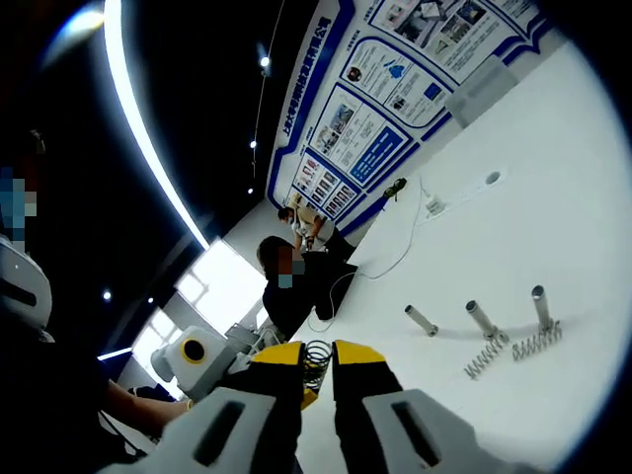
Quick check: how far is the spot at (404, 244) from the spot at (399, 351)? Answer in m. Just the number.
0.32
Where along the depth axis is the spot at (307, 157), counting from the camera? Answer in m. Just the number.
3.15
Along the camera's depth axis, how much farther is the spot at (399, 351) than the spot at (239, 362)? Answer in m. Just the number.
0.06
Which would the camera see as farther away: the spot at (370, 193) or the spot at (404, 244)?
spot at (370, 193)
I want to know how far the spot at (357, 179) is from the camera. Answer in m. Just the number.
2.91
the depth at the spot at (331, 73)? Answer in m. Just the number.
1.76
